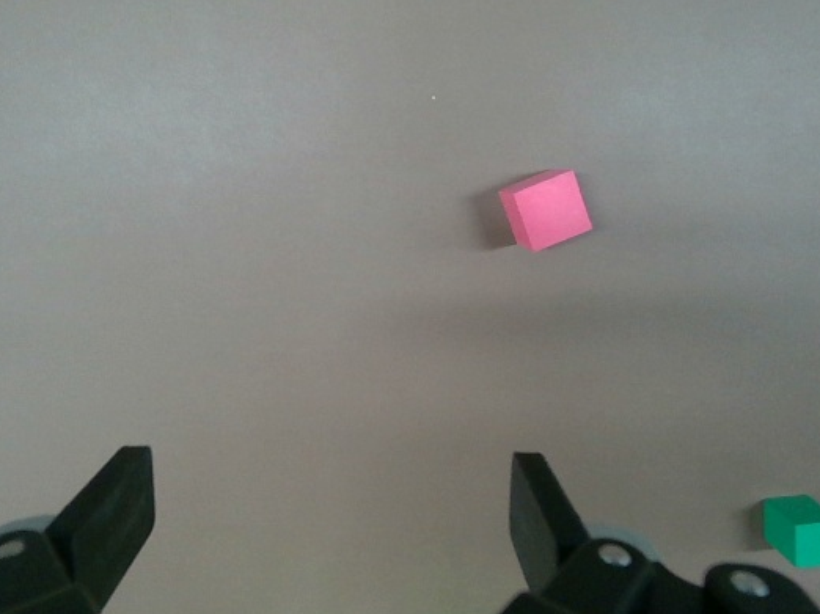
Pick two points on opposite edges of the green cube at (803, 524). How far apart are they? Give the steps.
Physical size ≈ 7.5 cm
Opposite edges: (803, 495), (803, 567)
Size in pixels = 567 - 495 = 72 px
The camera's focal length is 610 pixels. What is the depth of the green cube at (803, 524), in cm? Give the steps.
Distance from the camera = focal length * physical size / size in pixels = 610 * 7.5 / 72 = 63.5 cm
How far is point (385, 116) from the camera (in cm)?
60.5
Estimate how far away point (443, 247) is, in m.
0.626
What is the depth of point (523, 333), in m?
0.641
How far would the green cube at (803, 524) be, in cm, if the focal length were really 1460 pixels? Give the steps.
Distance from the camera = focal length * physical size / size in pixels = 1460 * 7.5 / 72 = 152.1 cm
